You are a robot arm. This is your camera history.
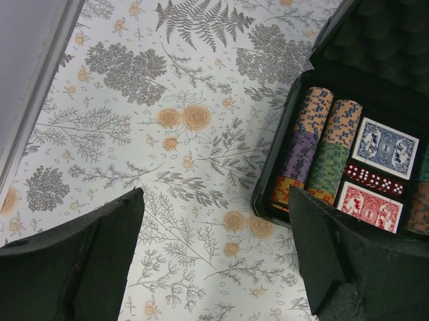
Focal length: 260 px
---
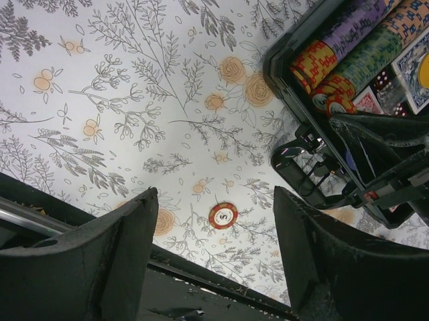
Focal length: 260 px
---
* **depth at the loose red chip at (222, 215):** 34.9 centimeters
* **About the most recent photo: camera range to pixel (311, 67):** 25.8 centimeters
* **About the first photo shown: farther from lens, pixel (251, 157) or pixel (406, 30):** pixel (251, 157)
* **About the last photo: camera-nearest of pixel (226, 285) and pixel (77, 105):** pixel (77, 105)
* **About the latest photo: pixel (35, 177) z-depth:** 26.8 centimeters
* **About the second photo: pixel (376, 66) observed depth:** 27.9 centimeters
